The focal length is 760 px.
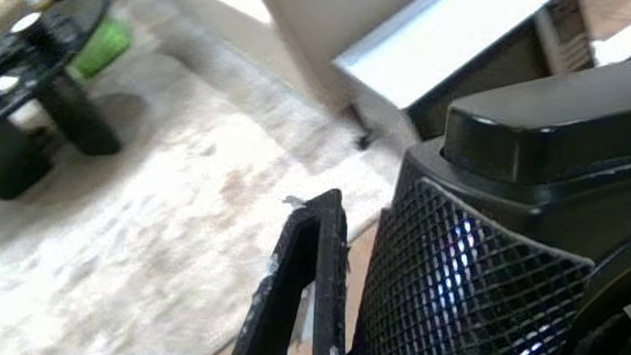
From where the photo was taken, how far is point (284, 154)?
2204 millimetres

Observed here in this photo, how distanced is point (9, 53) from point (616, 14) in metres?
1.836

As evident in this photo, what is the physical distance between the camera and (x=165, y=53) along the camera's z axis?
309.4 cm

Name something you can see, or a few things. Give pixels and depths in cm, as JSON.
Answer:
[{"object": "light rug", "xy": [104, 259], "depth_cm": 224.2}]

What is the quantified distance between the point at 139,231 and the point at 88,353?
434 millimetres

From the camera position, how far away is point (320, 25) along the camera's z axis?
180.4cm

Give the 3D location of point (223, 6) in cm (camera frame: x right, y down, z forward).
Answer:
(-24.7, -46.4, 216.9)

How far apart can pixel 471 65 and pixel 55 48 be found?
58.84 inches

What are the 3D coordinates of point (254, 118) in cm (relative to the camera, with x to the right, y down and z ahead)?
(-18.4, -17.8, 243.0)

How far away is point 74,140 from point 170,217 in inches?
26.69

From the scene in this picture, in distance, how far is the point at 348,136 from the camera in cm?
211.6

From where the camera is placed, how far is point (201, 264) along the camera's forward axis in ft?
6.611

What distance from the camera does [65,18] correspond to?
2.659 meters

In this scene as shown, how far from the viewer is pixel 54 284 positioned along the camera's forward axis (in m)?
2.266

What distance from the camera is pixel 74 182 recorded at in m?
2.677
